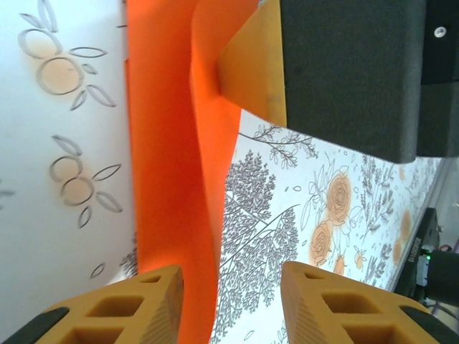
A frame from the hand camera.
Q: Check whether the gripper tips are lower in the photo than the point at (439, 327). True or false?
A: false
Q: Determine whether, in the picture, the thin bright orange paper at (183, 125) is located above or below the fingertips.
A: above
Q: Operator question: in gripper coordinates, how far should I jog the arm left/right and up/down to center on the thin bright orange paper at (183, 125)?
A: 2.0 cm to the left; 3.9 cm up
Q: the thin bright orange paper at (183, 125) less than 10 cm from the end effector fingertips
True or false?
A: true
